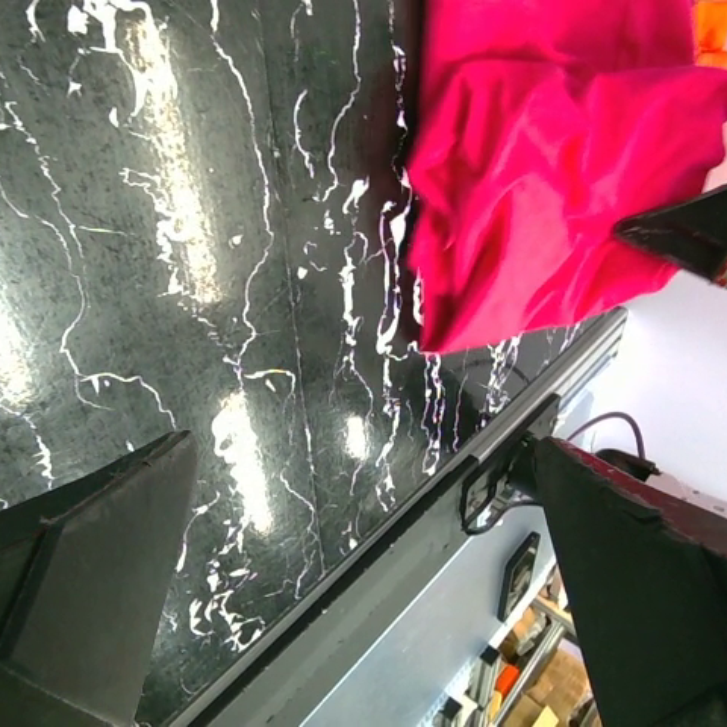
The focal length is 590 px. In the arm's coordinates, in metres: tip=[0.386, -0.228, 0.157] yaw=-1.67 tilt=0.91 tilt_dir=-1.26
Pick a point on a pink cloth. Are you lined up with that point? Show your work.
Pink cloth: at (571, 117)
Going straight down, the gripper lands at: (86, 291)
Offset right in the image ≈ 0.265 m
Offset up in the image ≈ 0.043 m
Image right, in the arm's axes = (cos(yaw), sin(yaw)) = (cos(-1.67), sin(-1.67)) = (-0.099, -0.995)
Image up, in the arm's axes = (-sin(yaw), cos(yaw)) = (0.995, -0.099)
Move = offset right × image right + offset up × image up = 0.265 × (-0.099, -0.995) + 0.043 × (0.995, -0.099) = (0.017, -0.268) m
New position = tip + move = (0.386, -0.228) + (0.017, -0.268) = (0.403, -0.496) m
Distance to move = √(0.017² + (-0.268)²) = 0.269 m
Lined up (within 0.02 m)? 0.269 ≥ 0.02, so no
